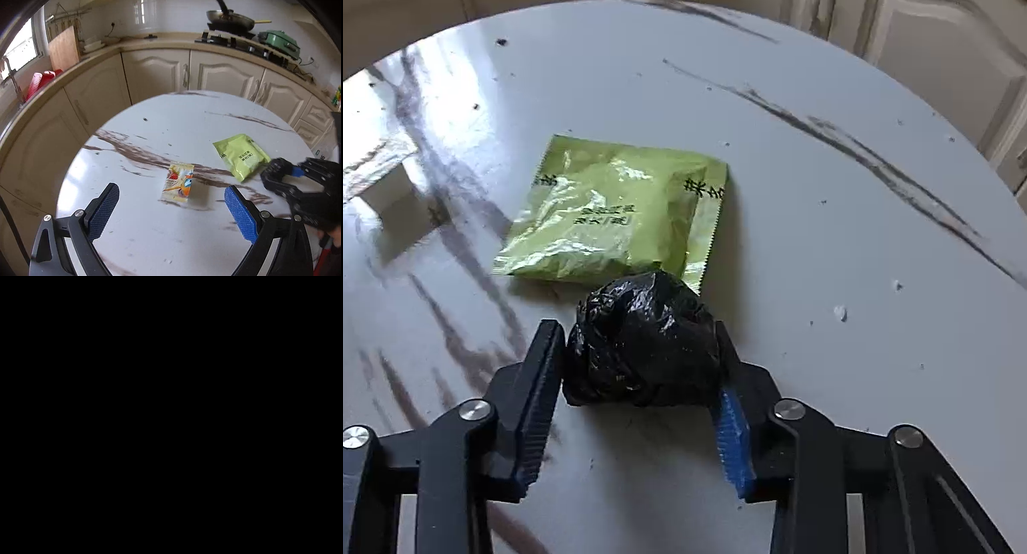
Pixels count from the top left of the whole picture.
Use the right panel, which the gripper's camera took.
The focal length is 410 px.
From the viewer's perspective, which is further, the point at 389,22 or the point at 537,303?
the point at 389,22

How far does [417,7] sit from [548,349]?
0.61m

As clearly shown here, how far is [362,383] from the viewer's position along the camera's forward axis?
0.12m

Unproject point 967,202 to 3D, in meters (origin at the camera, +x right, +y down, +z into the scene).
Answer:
(0.144, -0.032, 0.170)

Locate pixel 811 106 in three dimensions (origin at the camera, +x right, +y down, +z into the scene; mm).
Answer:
(70, -89, 199)

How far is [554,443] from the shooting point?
0.11 m

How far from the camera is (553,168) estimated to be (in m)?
0.17

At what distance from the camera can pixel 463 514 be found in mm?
50

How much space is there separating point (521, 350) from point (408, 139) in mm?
150

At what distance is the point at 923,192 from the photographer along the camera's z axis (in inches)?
6.77

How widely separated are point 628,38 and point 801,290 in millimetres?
198

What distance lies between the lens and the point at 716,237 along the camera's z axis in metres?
0.15

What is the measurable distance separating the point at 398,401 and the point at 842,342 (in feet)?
0.51

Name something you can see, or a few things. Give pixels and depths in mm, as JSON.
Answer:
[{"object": "crumpled black plastic wad", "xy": [641, 343], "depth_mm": 100}, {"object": "small snack wrapper", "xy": [379, 174], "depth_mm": 140}, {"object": "green foil packet", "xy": [616, 217], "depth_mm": 145}, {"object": "round marble table", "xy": [865, 400], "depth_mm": 124}]

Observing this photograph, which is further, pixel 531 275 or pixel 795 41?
pixel 795 41

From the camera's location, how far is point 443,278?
0.459 feet

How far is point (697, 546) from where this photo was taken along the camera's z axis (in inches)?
3.97

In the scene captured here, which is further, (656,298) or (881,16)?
(881,16)
